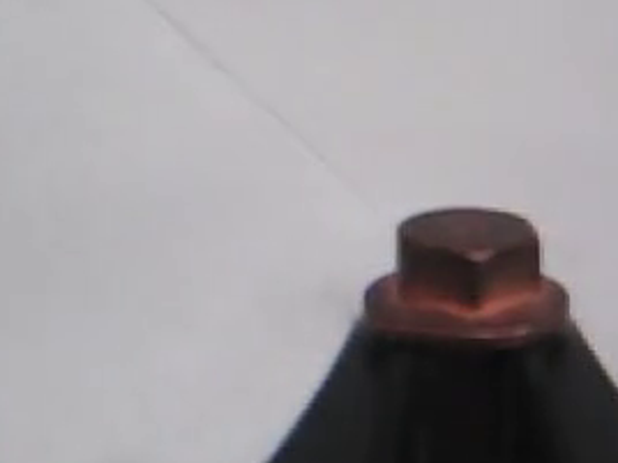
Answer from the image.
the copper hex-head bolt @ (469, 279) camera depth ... 4.2 inches
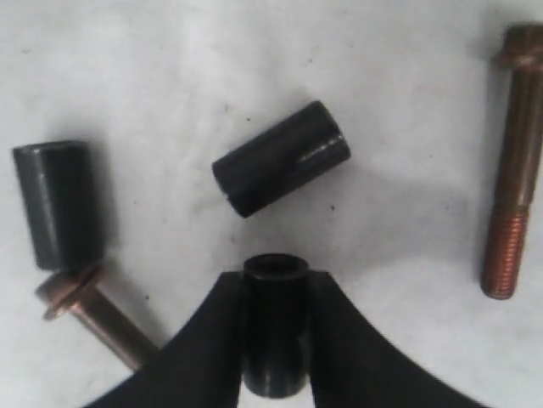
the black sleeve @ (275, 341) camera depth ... 4.1 inches
